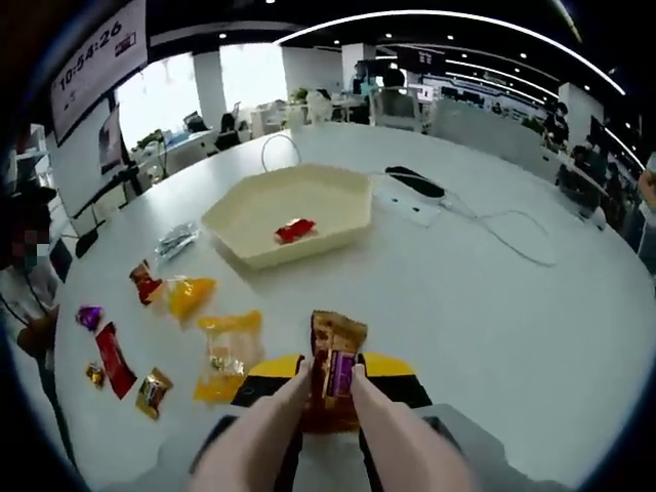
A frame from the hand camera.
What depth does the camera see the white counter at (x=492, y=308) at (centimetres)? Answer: 15.0 cm.
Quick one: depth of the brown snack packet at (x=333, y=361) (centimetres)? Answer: 11.2 cm.
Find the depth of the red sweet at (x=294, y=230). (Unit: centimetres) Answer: 21.7 cm.
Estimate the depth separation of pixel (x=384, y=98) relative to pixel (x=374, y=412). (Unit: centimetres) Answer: 142.4 cm.
